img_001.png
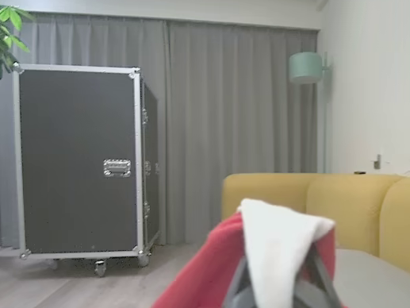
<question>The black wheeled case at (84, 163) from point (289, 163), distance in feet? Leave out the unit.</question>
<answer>6.0</answer>
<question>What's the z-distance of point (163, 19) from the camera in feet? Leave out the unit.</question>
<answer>11.9</answer>
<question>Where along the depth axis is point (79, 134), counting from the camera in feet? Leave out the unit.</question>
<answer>8.2</answer>
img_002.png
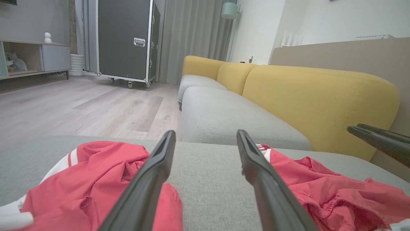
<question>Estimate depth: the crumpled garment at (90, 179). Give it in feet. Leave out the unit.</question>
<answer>0.6</answer>
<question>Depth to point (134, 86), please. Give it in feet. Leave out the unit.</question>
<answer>8.5</answer>
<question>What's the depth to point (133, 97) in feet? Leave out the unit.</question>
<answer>6.5</answer>
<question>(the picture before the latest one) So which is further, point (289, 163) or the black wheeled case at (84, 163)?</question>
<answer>point (289, 163)</answer>
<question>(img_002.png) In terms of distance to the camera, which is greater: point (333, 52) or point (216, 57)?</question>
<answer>point (216, 57)</answer>
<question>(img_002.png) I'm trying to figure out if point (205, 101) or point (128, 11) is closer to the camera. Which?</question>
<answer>point (205, 101)</answer>
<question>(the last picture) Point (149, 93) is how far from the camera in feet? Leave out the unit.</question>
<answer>7.5</answer>
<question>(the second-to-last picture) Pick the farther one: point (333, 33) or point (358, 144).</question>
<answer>point (333, 33)</answer>
